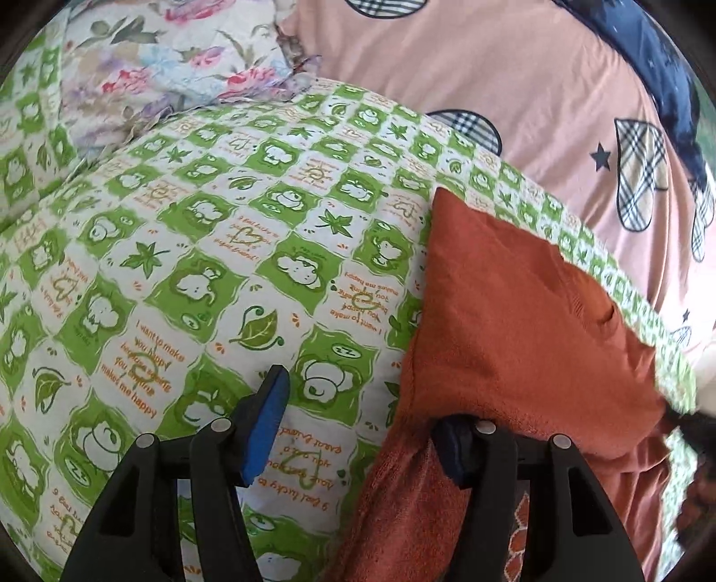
[request] How far into the scene is the rust-orange knitted garment at column 515, row 314, counting from the camera?
[reply] about 15.3 cm
[request] Compute the depth of the spot at column 215, row 109 in camera coordinates.
[reply] about 23.2 cm
[request] Looking at this photo, what's the depth of the green-and-white patterned bedsheet at column 215, row 251?
[reply] about 13.9 cm
[request] nearer the camera? the spot at column 502, row 472 or the spot at column 401, row 88
[reply] the spot at column 502, row 472
